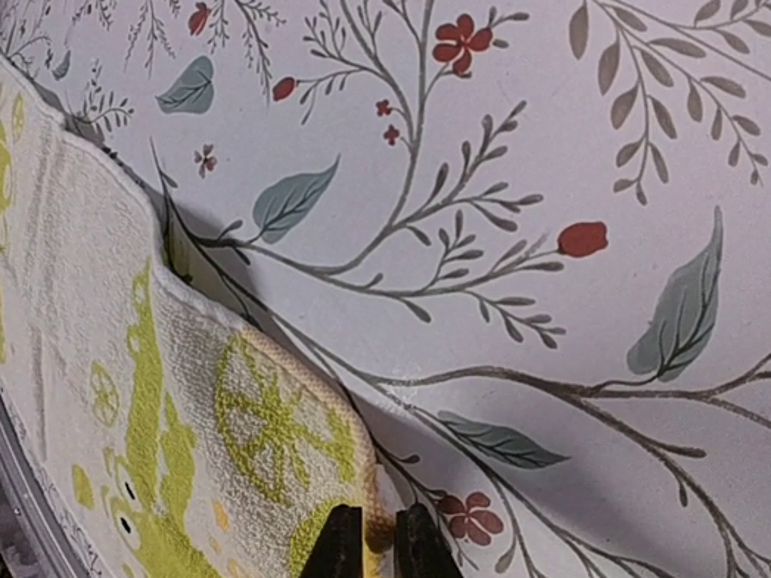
In the robot's wrist image, does the tool tip move up or down to aim at the flowered table cover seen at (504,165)?
up

Along the approach axis only, how far from the fingertips to the flowered table cover?
3.3 cm

For alignment with the towel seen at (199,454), would you move the gripper left or right?
left

What's the z-distance of the towel from the camera?
16.0 cm

